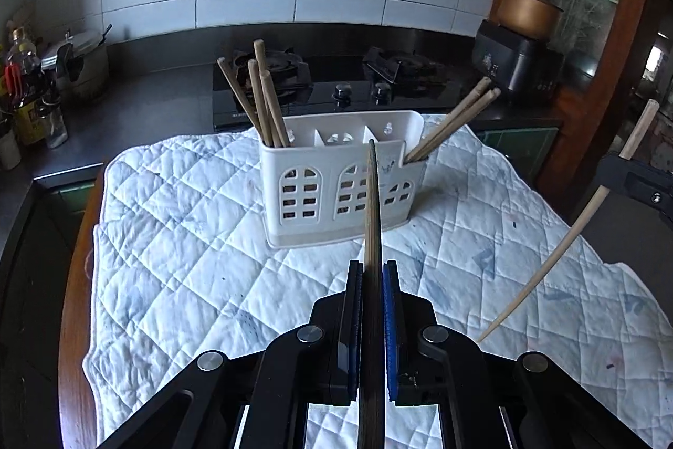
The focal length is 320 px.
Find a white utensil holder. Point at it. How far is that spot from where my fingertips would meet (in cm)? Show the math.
Where the fingertips would meet: at (373, 272), depth: about 13.1 cm
White utensil holder: at (313, 181), depth: about 32.8 cm
Ahead = object depth - fingertip depth = 32.8 - 13.1 = 19.7 cm
Right of the fingertips: about -6.2 cm
Down from the fingertips: about -4.1 cm
Straight-line distance = sqrt(ahead^2 + right^2 + down^2) = sqrt(19.7^2 + (-6.2)^2 + (-4.1)^2) = 21.1 cm
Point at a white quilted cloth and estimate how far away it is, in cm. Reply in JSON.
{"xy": [188, 274], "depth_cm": 32.2}
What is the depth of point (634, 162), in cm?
13.2
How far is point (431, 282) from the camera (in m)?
0.372
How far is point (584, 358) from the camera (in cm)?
29.9
